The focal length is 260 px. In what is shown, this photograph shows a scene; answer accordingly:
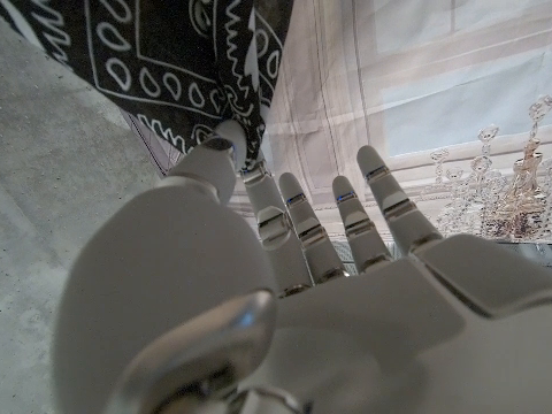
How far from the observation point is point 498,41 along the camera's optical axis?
0.804ft

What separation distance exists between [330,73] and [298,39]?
0.064 metres

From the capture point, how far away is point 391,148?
34.7 cm

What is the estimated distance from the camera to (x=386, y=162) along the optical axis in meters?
0.360

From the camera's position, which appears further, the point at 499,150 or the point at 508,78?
the point at 499,150

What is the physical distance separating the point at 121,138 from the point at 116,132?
16mm

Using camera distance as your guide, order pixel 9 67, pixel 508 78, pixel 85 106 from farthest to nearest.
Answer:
pixel 85 106, pixel 9 67, pixel 508 78

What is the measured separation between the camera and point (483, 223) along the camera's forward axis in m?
0.367

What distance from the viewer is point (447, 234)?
15.63 inches

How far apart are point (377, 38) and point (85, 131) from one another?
0.661 m

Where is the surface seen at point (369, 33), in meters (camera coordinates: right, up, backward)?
(0.110, 0.185, -0.293)

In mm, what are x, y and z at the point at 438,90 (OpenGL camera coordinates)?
(194, 127, -289)

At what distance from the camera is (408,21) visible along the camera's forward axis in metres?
0.268

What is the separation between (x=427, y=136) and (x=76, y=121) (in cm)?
72.3

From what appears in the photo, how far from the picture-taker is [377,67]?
0.302 metres

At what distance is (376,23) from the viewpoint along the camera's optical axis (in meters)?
0.285

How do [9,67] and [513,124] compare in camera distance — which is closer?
[513,124]

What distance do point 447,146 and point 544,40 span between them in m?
0.124

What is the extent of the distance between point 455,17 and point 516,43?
0.219 ft

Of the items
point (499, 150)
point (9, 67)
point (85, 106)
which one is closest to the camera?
point (499, 150)

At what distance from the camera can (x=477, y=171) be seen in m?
0.326

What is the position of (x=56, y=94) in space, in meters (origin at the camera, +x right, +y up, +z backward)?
(-0.461, 0.219, -0.603)
